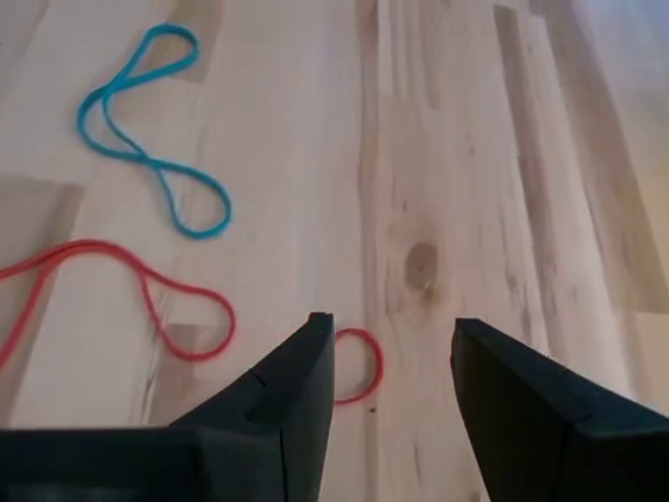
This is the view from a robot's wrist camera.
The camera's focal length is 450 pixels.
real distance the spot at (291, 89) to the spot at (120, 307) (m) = 0.141
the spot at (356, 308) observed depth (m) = 0.201
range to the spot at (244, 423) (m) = 0.058
